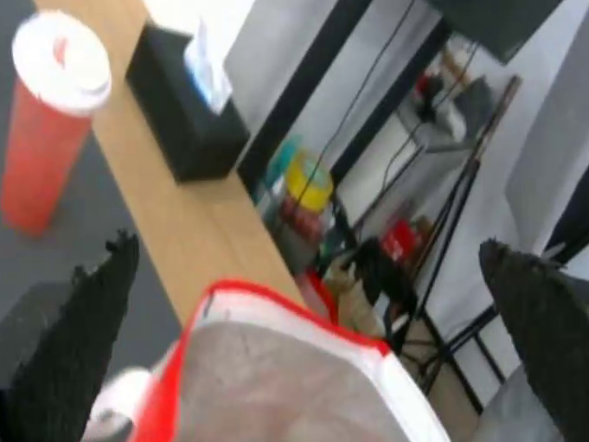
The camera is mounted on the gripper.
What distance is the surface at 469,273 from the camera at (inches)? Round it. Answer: About 99 inches
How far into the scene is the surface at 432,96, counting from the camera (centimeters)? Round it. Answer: About 181 centimeters
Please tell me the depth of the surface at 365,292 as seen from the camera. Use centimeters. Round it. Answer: About 203 centimeters
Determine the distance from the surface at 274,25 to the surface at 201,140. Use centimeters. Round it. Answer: About 29 centimeters
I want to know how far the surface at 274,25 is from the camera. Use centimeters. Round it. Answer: About 86 centimeters
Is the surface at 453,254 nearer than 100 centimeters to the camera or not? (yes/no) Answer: No
